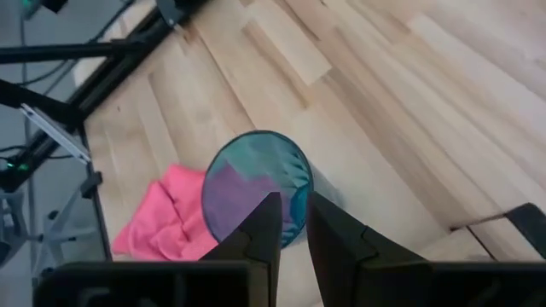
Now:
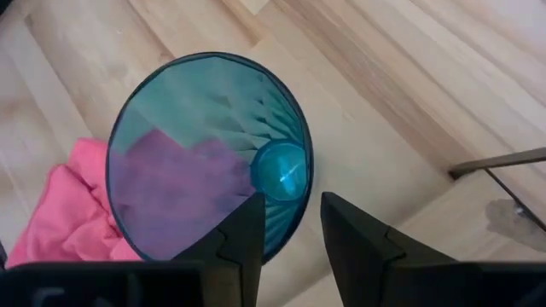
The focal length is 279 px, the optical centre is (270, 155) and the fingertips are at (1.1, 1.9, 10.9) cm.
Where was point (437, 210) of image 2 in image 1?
[427, 253]
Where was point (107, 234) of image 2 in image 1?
[180, 237]
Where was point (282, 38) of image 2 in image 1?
[327, 106]
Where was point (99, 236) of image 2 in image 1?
[175, 238]
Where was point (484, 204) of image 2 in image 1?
[464, 255]
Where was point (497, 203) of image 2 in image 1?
[476, 256]
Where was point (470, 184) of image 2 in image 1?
[458, 236]
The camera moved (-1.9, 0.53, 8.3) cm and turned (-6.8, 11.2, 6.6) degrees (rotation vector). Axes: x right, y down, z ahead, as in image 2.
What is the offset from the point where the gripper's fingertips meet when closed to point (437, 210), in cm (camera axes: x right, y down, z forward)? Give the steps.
Match in image 1: (427, 253)
Lens distortion: small
Without the rotation = (427, 253) rotated by (6.8, -11.2, -6.6) degrees = (365, 197)
Shift in x = 365 − 437 = -72 px
Pixels from centre = 365 − 270 = 95 px
Depth = (focal length × move right − pixels from centre × move ahead) / shift = (279 × (-1.9) − 95 × 8.3) / (-72) = (-530.1 − 788.5) / (-72) = -1318.6 / (-72) = 18.3 cm
Right of the camera = (x − centre x) × depth / focal length = (437 − 270) × 18.3 / 279 = 11.0 cm
Down from the camera = (y − centre y) × depth / focal length = (210 − 155) × 18.3 / 279 = 3.6 cm
Offset = (right, down, depth) − fingertips = (11.0, 3.6, 18.3) − (1.1, 1.9, 10.9) = (9.9, 1.7, 7.4) cm
Between the fingers? no
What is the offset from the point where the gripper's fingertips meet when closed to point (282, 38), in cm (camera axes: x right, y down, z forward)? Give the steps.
Match in image 1: (327, 106)
Lens distortion: small
Without the rotation = (327, 106) rotated by (6.8, -11.2, -6.6) degrees = (265, 69)
Shift in y = 69 − 38 = 31 px
Pixels from centre = 69 − 155 = -86 px
Depth = (focal length × move down − pixels from centre × move ahead) / shift = (279 × 0.53 − (-86) × 8.3) / 31 = (147.87 − (-713.8)) / 31 = 861.67 / 31 = 27.8 cm
Right of the camera = (x − centre x) × depth / focal length = (282 − 270) × 27.8 / 279 = 1.2 cm
Down from the camera = (y − centre y) × depth / focal length = (38 − 155) × 27.8 / 279 = -11.7 cm
Offset = (right, down, depth) − fingertips = (1.2, -11.7, 27.8) − (1.1, 1.9, 10.9) = (0.1, -13.6, 16.9) cm
Between the fingers? no
